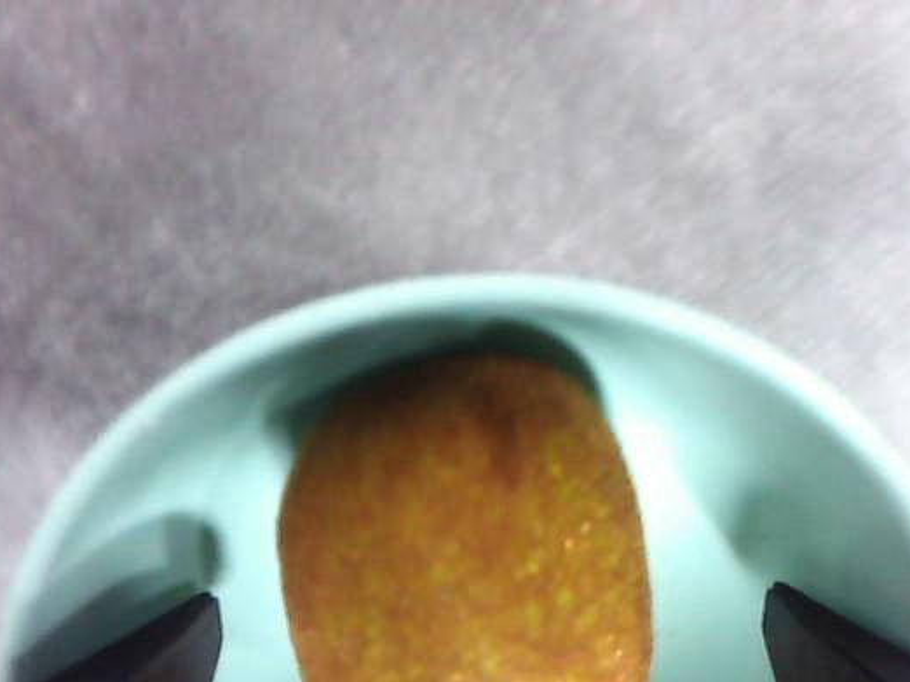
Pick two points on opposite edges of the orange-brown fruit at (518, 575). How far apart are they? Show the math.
Actual size ≈ 5.2 cm
Edges: (287, 610), (645, 556)
Size in the image = √((645 − 287)² + (610 − 556)²) = 362 px
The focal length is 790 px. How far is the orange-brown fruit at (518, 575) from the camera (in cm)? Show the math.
Depth = focal length × actual size ÷ size in the image = 790 × 5.2 ÷ 362 = 11.3 cm
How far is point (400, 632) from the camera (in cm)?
10.4
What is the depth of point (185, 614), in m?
0.113
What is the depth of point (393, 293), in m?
0.104
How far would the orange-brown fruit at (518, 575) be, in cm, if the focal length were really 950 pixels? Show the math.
Depth = focal length × actual size ÷ size in the image = 950 × 5.2 ÷ 362 = 13.6 cm
